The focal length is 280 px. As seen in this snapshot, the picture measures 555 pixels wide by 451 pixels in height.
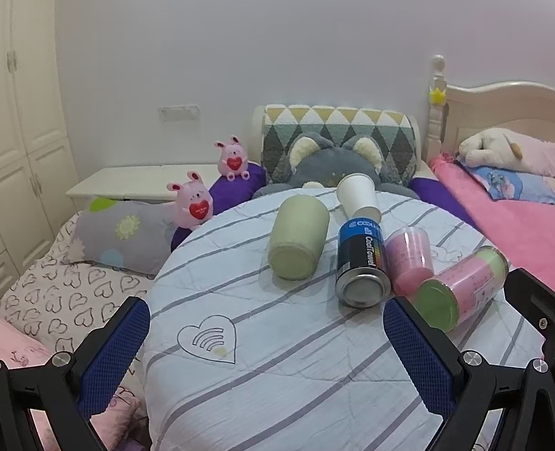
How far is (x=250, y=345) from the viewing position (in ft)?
0.890

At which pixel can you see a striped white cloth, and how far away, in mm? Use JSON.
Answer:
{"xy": [271, 374], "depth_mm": 242}

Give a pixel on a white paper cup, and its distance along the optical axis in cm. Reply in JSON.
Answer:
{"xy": [358, 195], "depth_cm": 45.1}

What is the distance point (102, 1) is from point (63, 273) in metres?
1.520

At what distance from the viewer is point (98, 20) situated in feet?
3.515

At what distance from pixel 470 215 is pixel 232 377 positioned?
2.990 ft

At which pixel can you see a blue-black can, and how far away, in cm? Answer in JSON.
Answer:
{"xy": [360, 264], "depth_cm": 29.5}

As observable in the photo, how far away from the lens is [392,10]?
91.3 cm

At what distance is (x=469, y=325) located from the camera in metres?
0.266

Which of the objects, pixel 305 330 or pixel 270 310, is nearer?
pixel 305 330

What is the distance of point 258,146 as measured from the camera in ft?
3.847

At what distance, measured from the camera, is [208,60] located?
1177 mm

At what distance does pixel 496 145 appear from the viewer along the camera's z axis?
939 millimetres

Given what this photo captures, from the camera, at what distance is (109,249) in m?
1.005

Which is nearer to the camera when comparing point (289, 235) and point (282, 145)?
point (289, 235)

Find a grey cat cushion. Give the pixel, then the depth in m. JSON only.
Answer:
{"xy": [335, 166], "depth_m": 1.002}

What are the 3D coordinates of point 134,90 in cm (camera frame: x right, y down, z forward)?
(-79.5, -75.6, 130.2)

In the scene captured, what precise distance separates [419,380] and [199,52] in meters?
1.472

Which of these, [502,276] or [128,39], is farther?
[128,39]

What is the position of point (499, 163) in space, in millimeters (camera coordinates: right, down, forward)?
(969, -256, 922)

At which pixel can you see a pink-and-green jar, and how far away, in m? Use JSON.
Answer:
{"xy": [461, 289], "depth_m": 0.243}

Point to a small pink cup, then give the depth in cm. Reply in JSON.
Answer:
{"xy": [409, 257], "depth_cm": 31.6}

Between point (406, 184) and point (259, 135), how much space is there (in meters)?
0.652
